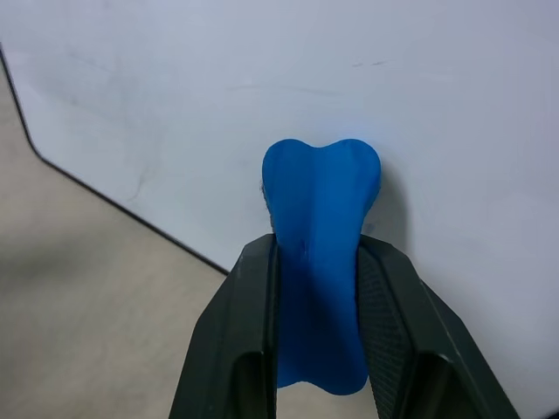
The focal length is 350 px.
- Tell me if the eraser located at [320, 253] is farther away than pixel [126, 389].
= Nope
